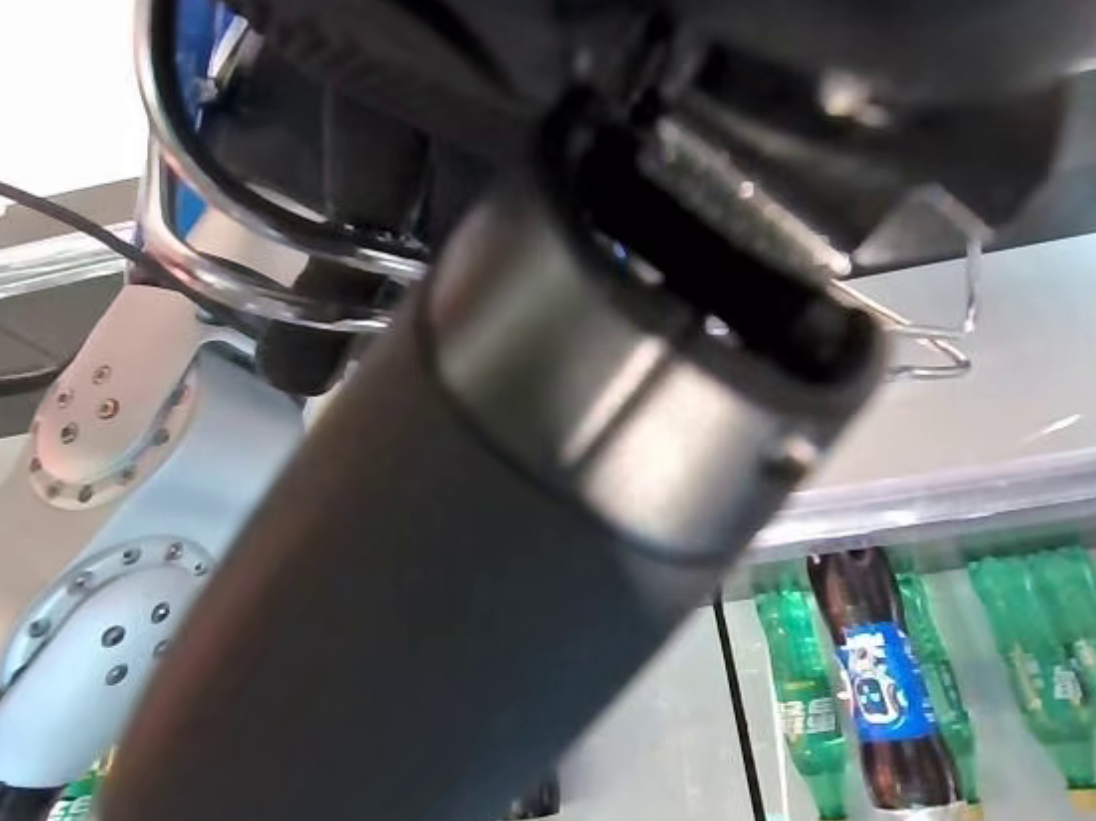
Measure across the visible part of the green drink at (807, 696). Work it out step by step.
Actual size ≈ 5.4 cm
Edge pixels: (778, 703), (831, 691)
Size in pixels = sqrt((831 - 778)^2 + (703 - 691)^2) = 54 px
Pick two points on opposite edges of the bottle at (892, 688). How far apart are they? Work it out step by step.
Actual size ≈ 5.2 cm
Edge pixels: (851, 700), (923, 681)
Size in pixels = sqrt((923 - 851)^2 + (700 - 681)^2) = 74 px
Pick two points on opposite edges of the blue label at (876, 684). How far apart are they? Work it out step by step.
Actual size ≈ 5.0 cm
Edge pixels: (850, 691), (919, 674)
Size in pixels = sqrt((919 - 850)^2 + (691 - 674)^2) = 71 px
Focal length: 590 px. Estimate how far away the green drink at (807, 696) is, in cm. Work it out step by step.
Depth = focal length * actual size / size in pixels = 590 * 5.4 / 54 = 59.0 cm
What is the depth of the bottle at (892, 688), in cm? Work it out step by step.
Depth = focal length * actual size / size in pixels = 590 * 5.2 / 74 = 41.5 cm
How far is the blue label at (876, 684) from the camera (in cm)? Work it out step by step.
Depth = focal length * actual size / size in pixels = 590 * 5.0 / 71 = 41.5 cm
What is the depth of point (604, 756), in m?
0.65
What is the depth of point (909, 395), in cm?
76.4
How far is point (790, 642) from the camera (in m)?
0.63
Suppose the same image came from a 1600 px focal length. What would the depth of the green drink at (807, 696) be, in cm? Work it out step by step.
Depth = focal length * actual size / size in pixels = 1600 * 5.4 / 54 = 160.0 cm
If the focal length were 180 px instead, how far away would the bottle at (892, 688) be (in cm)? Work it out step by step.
Depth = focal length * actual size / size in pixels = 180 * 5.2 / 74 = 12.6 cm
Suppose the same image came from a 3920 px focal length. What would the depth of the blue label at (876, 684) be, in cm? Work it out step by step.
Depth = focal length * actual size / size in pixels = 3920 * 5.0 / 71 = 276.1 cm
